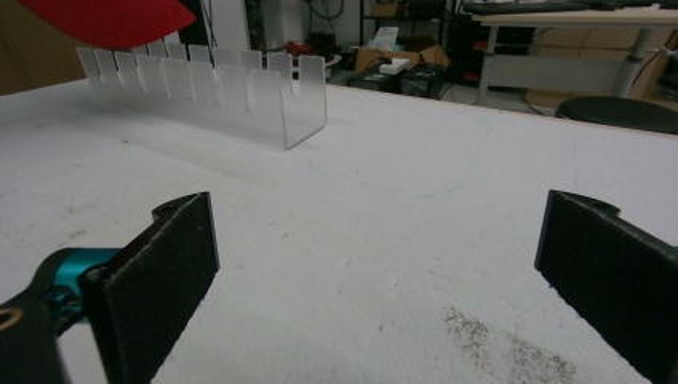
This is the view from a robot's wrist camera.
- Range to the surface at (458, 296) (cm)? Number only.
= 16.2
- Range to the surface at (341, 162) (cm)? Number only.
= 27.9
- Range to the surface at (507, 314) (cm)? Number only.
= 15.3
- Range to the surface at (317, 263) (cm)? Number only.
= 18.4
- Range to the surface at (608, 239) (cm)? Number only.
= 6.5
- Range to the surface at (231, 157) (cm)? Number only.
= 29.2
